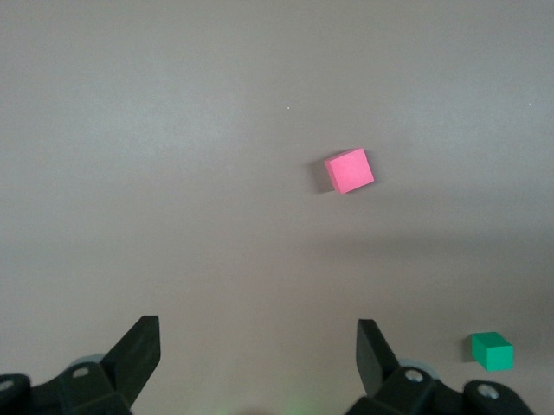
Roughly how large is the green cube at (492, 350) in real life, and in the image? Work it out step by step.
True size ≈ 7.3 cm
Opposite edges: (492, 332), (492, 371)
Size in the image = 371 − 332 = 39 px
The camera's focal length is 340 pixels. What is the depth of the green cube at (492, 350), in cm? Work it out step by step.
Depth = focal length × true size ÷ size in the image = 340 × 7.3 ÷ 39 = 63.6 cm
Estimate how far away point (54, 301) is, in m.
0.657
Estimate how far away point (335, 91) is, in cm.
59.2
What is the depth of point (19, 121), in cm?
59.8
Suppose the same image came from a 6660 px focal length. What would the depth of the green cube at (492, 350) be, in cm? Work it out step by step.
Depth = focal length × true size ÷ size in the image = 6660 × 7.3 ÷ 39 = 1246.6 cm
